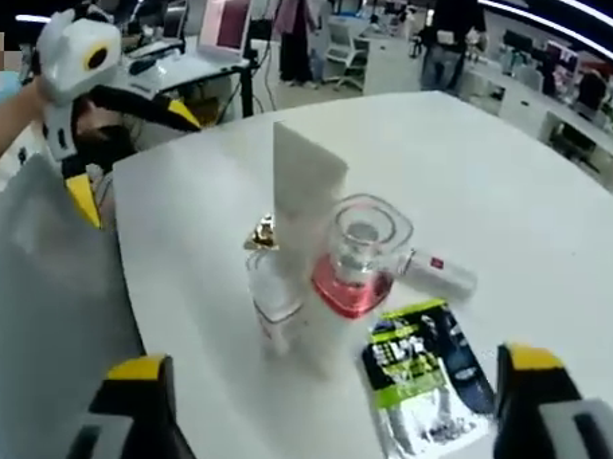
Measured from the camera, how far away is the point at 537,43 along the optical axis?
2.446 metres

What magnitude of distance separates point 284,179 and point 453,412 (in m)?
0.238

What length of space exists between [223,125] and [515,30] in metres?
4.829

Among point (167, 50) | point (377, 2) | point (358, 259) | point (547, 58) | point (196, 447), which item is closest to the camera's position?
point (358, 259)

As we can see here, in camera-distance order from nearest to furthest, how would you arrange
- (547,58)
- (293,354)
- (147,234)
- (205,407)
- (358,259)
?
(358,259), (205,407), (293,354), (147,234), (547,58)

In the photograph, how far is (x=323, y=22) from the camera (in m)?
2.846

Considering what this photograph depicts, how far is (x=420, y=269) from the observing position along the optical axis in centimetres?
28.4

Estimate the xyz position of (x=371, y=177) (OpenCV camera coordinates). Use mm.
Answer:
(107, -86, 453)

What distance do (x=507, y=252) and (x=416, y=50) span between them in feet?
8.436

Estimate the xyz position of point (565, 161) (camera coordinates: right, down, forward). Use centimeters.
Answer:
(85.3, -23.1, 62.3)

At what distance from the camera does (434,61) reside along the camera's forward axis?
6.058 ft

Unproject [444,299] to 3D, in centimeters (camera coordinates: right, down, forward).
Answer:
(15.1, 7.9, 27.9)

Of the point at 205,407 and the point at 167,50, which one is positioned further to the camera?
the point at 167,50

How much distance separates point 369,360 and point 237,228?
0.741ft

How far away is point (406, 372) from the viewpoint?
219mm

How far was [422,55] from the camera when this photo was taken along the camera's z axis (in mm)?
2078

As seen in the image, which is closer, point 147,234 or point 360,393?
point 360,393

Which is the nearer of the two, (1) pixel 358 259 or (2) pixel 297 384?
(1) pixel 358 259

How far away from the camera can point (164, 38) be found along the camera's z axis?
118.6 cm

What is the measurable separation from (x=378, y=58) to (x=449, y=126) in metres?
2.386

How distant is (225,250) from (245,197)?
0.104 meters

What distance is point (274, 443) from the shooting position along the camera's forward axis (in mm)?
178

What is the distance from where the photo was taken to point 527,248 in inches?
13.19
